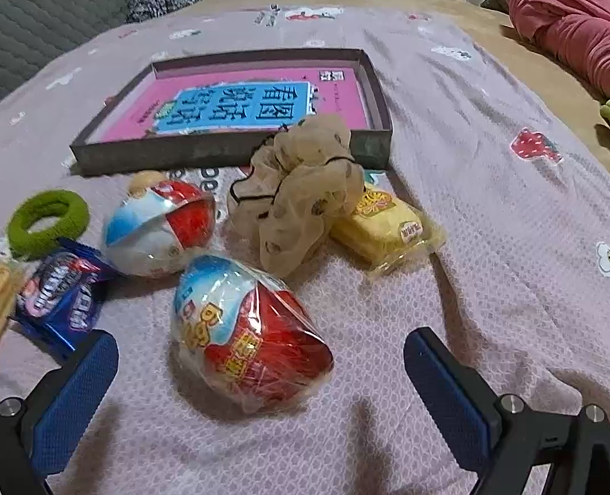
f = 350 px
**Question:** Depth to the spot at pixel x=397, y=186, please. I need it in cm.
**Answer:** Depth: 25.0 cm.

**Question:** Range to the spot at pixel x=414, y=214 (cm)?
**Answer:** 18.8 cm from the camera.

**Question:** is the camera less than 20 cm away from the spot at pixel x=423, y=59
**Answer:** No

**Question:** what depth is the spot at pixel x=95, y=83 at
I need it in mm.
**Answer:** 449 mm.

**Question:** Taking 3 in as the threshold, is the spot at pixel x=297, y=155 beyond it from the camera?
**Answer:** Yes

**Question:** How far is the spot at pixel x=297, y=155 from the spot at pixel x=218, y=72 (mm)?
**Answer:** Just about 343 mm.

